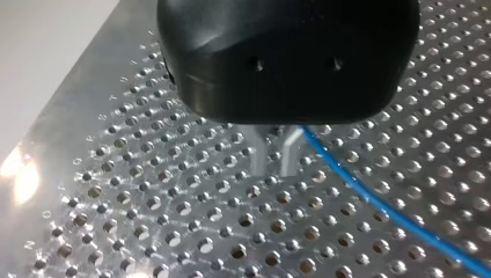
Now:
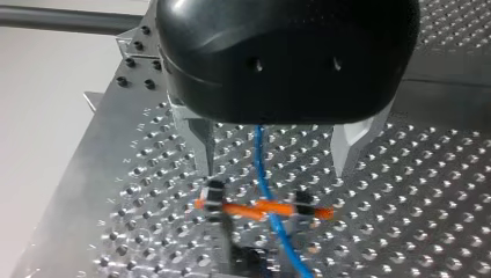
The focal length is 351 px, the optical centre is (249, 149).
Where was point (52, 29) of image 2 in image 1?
out of view
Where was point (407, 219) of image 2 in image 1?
[424, 55]
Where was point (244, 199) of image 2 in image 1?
hidden
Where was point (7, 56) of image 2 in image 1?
out of view
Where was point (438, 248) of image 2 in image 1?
[451, 76]
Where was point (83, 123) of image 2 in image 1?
out of view
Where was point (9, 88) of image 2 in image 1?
out of view
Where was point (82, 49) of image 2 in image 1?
out of view
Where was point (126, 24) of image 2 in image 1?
out of view
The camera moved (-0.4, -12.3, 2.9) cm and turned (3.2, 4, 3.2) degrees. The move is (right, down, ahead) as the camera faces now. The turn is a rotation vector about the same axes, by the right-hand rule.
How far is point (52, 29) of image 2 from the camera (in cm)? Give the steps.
Match in image 1: out of view, so can't triangulate
Depth by eye ≈ 49.8 cm
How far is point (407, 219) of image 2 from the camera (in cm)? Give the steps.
Match in image 1: (424, 55)
Lens distortion: small
Corrected for the turn = (424, 55) rotated by (-3.2, -4, -3.2) degrees = (388, 70)
Parallax in y = 70 − 219 = -149 px
Pixels from centre = 70 − 149 = -79 px
Depth = (focal length × move down − pixels from centre × move ahead) / parallax = (351 × (-12.3) − (-79) × 2.9) / (-149) = (-4317.3 − (-229.1)) / (-149) = -4088.2 / (-149) = 27.4 cm
